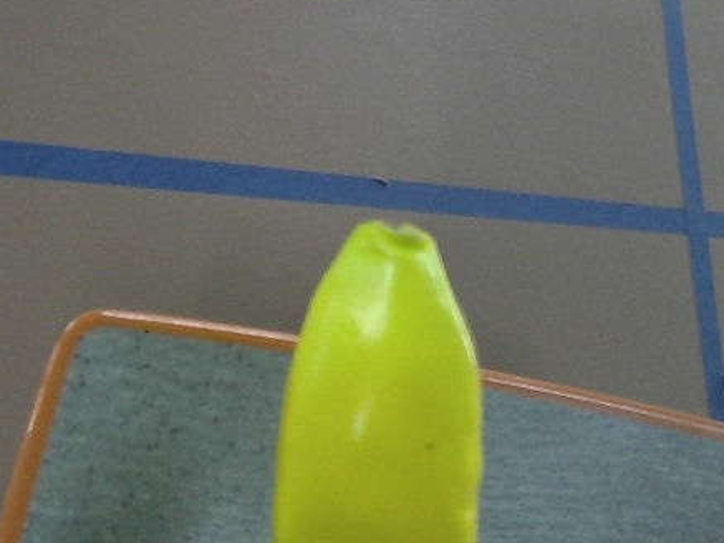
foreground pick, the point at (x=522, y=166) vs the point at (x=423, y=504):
The point at (x=423, y=504)
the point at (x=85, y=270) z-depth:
20.9 cm
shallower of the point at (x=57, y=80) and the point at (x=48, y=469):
The point at (x=48, y=469)
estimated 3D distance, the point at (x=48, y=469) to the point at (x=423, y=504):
7.0 cm
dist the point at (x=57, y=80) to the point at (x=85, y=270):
5.6 cm
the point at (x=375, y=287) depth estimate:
13.1 cm
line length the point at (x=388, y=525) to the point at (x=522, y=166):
18.1 cm
